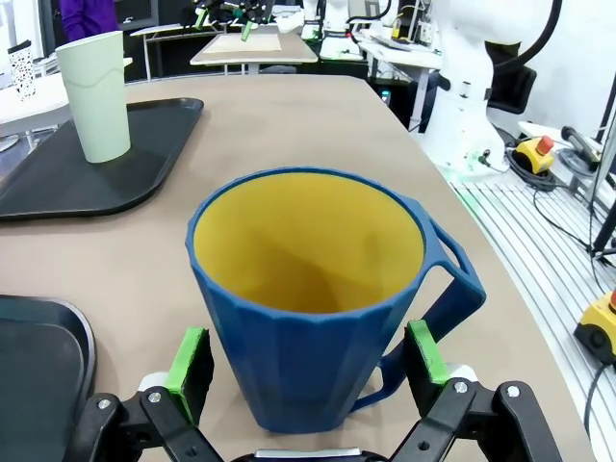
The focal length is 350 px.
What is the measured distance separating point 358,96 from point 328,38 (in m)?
1.182

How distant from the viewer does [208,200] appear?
119mm

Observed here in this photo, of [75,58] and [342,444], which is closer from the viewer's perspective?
[342,444]

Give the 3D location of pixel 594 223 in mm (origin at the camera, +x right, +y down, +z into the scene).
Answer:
(648, -30, 595)

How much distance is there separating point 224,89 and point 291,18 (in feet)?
10.248

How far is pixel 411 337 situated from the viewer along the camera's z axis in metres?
0.122

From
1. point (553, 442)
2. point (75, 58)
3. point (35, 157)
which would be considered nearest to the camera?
point (553, 442)

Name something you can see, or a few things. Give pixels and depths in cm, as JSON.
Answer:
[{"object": "blue mug", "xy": [322, 299], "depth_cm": 17.3}]

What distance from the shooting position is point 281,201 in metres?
0.143

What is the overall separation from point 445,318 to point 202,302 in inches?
6.28

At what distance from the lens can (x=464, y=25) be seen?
0.543 m

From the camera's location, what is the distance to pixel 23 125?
0.686m

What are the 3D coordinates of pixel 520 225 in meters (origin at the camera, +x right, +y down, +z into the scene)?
(0.397, -0.021, 0.566)

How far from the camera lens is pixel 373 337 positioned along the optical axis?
9.4 cm

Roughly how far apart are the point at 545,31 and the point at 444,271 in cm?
60.9

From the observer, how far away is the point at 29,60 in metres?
0.688

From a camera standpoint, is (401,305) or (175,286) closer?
(401,305)

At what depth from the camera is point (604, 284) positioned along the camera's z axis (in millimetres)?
441
